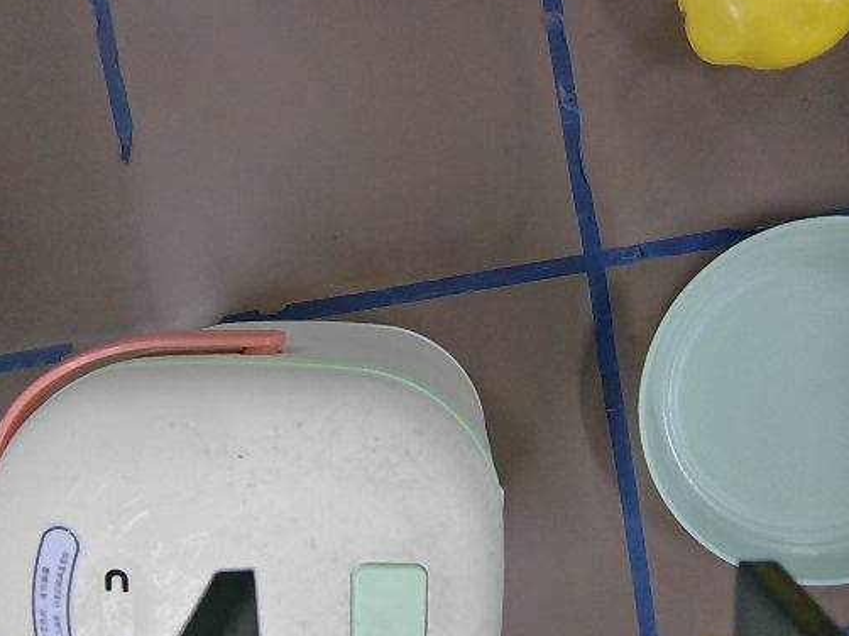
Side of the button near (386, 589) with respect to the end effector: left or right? Left
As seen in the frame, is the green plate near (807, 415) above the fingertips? Yes
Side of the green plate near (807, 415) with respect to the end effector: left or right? Right
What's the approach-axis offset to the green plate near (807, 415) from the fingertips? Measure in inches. 10.6 inches
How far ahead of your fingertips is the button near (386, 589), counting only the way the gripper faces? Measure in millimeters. 105 millimeters
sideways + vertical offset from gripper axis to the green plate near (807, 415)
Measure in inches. Right: 7.6 inches; down: 1.3 inches
